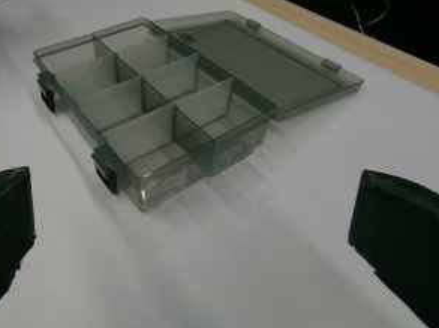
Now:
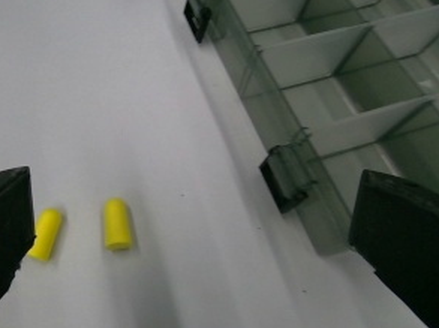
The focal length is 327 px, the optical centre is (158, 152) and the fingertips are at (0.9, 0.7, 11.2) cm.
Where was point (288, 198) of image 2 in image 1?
[107, 179]
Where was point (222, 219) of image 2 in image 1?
[77, 209]
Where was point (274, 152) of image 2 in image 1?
[93, 154]
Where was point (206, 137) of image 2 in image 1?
[63, 166]
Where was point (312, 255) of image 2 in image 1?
[138, 214]
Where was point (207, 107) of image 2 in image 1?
[63, 149]
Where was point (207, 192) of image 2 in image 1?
[66, 196]
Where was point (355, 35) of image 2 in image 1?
[138, 85]
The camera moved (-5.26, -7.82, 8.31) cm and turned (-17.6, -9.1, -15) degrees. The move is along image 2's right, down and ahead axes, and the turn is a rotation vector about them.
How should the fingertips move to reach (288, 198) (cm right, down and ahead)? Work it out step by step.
Match in image 1: (107, 179)
Lens distortion: small
Without the rotation = (107, 179) rotated by (17.6, 9.1, 15) degrees = (167, 71)
Shift in y = 71 − 198 = -127 px
Pixels from centre = 71 − 152 = -81 px
Depth = (focal length × move down − pixels from centre × move ahead) ÷ shift = (327 × (-7.82) − (-81) × 8.31) ÷ (-127) = (-2557.14 − (-673.11)) ÷ (-127) = -1884.03 ÷ (-127) = 14.8 cm
Right of the camera = (x − centre x) × depth ÷ focal length = (288 − 158) × 14.8 ÷ 327 = 5.9 cm
Down from the camera = (y − centre y) × depth ÷ focal length = (198 − 152) × 14.8 ÷ 327 = 2.1 cm
Offset = (right, down, depth) − fingertips = (5.9, 2.1, 14.8) − (0.9, 0.7, 11.2) = (5.0, 1.4, 3.6) cm
Between the fingers? no
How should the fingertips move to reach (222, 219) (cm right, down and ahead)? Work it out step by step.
Match in image 1: (77, 209)
Lens distortion: small
Without the rotation = (77, 209) rotated by (17.6, 9.1, 15) degrees = (132, 93)
Shift in y = 93 − 219 = -126 px
Pixels from centre = 93 − 152 = -59 px
Depth = (focal length × move down − pixels from centre × move ahead) ÷ shift = (327 × (-7.82) − (-59) × 8.31) ÷ (-126) = (-2557.14 − (-490.29)) ÷ (-126) = -2066.85 ÷ (-126) = 16.4 cm
Right of the camera = (x − centre x) × depth ÷ focal length = (222 − 158) × 16.4 ÷ 327 = 3.2 cm
Down from the camera = (y − centre y) × depth ÷ focal length = (219 − 152) × 16.4 ÷ 327 = 3.4 cm
Offset = (right, down, depth) − fingertips = (3.2, 3.4, 16.4) − (0.9, 0.7, 11.2) = (2.3, 2.7, 5.2) cm
Between the fingers? no
